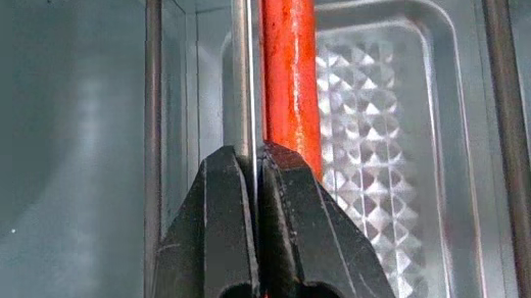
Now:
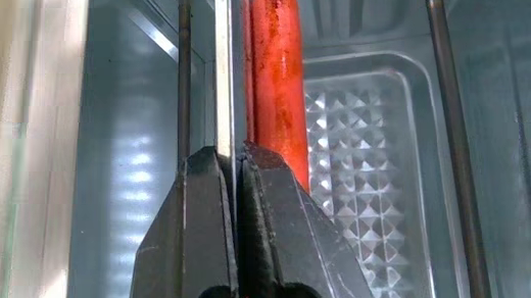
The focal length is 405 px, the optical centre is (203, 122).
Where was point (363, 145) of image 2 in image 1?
[370, 109]
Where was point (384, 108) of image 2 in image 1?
[397, 66]
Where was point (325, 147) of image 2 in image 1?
[326, 112]
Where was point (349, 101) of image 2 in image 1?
[356, 57]
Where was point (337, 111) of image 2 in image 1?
[341, 70]
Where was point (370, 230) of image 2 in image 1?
[377, 207]
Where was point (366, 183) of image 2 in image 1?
[373, 153]
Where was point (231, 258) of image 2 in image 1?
on the gripper
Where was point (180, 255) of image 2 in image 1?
on the gripper
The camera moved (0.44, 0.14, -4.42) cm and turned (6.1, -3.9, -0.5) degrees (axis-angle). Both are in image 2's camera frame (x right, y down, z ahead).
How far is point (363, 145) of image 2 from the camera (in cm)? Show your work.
Same point in image 1: (370, 109)
Lens distortion: small
Corrected for the turn = (370, 109) rotated by (-6.1, 3.9, 0.5) degrees = (404, 154)
Parallax in x = 404 - 363 = 41 px
Pixels from centre = 404 - 203 = 201 px
Depth = (focal length · move right - pixels from centre · move ahead) / parallax = (405 · 0.44 - 201 · (-4.42)) / 41 = (178.2 - (-888.42)) / 41 = 1066.62 / 41 = 26.0 cm
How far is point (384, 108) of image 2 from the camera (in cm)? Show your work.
Same point in image 1: (397, 66)
Lens distortion: small
Corrected for the turn = (397, 66) rotated by (-6.1, 3.9, 0.5) degrees = (430, 110)
Parallax in x = 430 - 384 = 46 px
Pixels from centre = 430 - 203 = 227 px
Depth = (focal length · move right - pixels from centre · move ahead) / parallax = (405 · 0.44 - 227 · (-4.42)) / 46 = (178.2 - (-1003.34)) / 46 = 1181.54 / 46 = 25.7 cm
